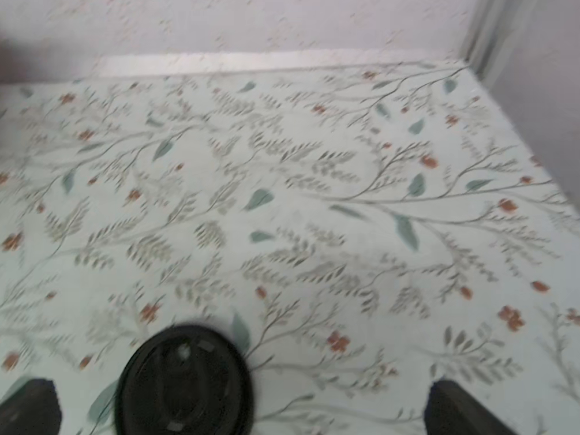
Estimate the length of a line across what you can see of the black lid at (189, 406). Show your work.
Actual span: about 8.7 cm
Edges: (114, 406), (253, 406)
Span in pixels = 253 - 114 = 139 px
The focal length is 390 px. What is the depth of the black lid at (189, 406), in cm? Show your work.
Depth = focal length * actual span / span in pixels = 390 * 8.7 / 139 = 24.4 cm
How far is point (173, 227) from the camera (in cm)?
34.5
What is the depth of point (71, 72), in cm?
52.7
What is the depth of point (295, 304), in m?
0.295
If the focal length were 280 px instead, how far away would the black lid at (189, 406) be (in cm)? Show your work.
Depth = focal length * actual span / span in pixels = 280 * 8.7 / 139 = 17.5 cm
